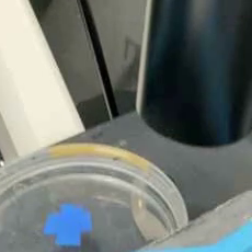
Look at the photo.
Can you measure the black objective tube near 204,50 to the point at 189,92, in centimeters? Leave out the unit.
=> 1.5
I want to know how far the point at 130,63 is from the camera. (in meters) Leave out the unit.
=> 1.060
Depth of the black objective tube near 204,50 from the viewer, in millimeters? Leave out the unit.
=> 145
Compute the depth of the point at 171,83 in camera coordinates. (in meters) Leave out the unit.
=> 0.156
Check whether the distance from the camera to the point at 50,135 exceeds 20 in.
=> Nope.
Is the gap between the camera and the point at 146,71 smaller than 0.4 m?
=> Yep.
